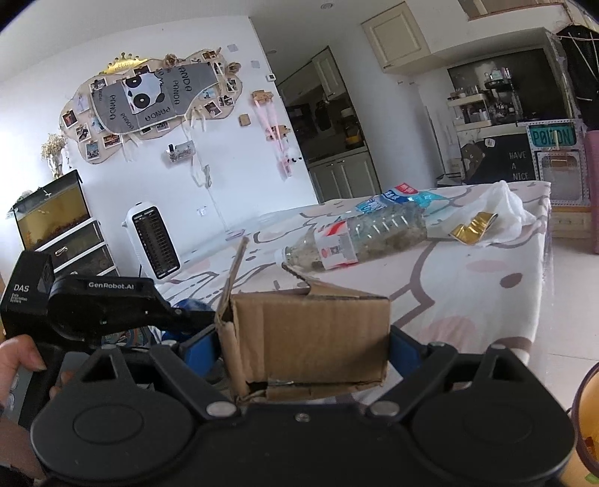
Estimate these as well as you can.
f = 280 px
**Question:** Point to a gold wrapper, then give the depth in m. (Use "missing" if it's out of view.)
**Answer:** (x=473, y=229), 0.31 m

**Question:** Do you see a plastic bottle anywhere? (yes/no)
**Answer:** yes

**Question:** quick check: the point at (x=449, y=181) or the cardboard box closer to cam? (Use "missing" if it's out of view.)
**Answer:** cardboard box

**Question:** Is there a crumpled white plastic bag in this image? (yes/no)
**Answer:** yes

